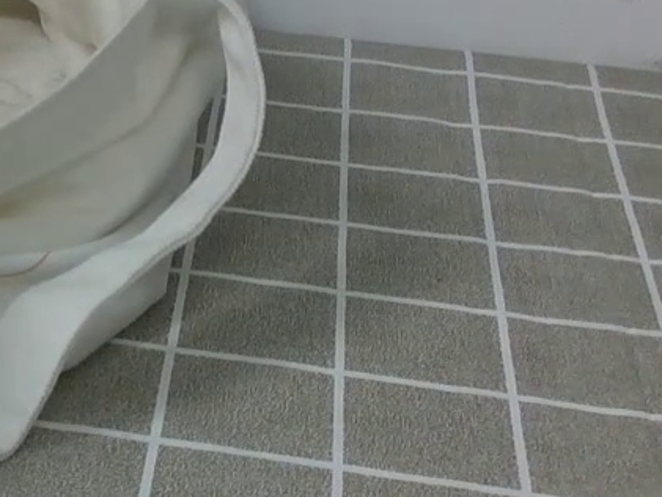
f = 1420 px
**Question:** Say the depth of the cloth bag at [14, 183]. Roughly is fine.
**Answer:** It's about 40 centimeters away.

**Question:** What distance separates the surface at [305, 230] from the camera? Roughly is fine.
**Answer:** Roughly 47 centimeters.

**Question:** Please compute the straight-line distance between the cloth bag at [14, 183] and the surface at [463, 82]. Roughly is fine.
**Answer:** Approximately 23 centimeters.

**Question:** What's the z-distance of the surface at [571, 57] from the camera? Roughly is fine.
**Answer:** About 61 centimeters.

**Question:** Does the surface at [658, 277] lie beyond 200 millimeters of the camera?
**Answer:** Yes.

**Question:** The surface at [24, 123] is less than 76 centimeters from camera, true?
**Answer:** Yes.

